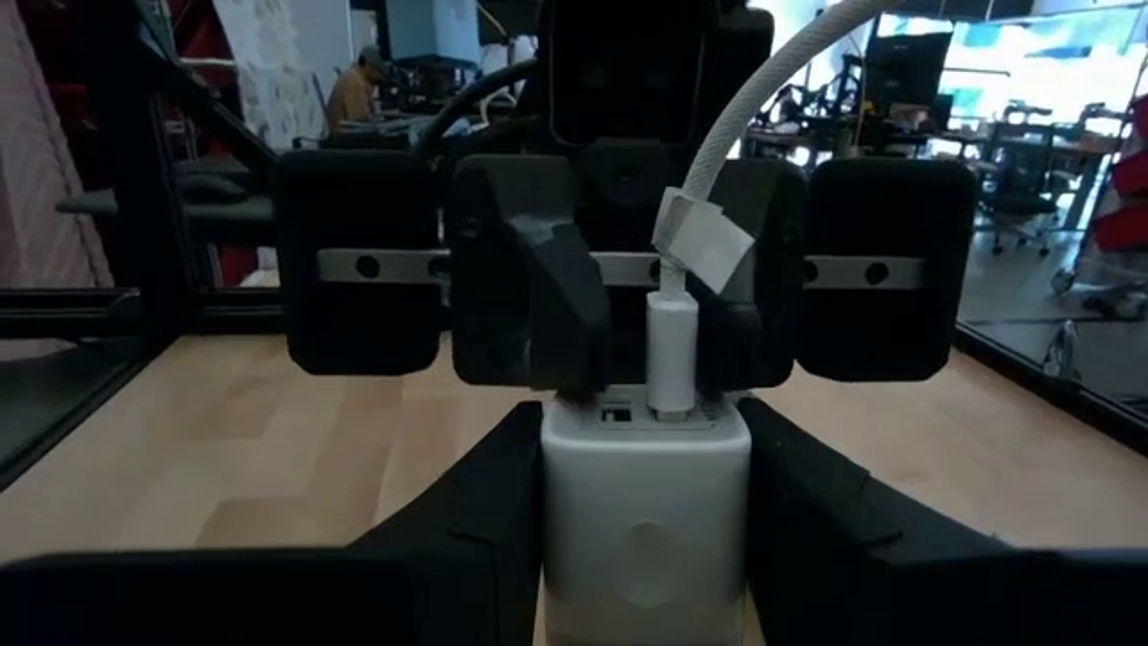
Prompt: please estimate depth for the small white tag near [700, 239]
[mm]
Response: 89 millimetres

Prompt: Roughly how long would you say the small white tag near [700, 239] is, in mm?
Response: 15 millimetres

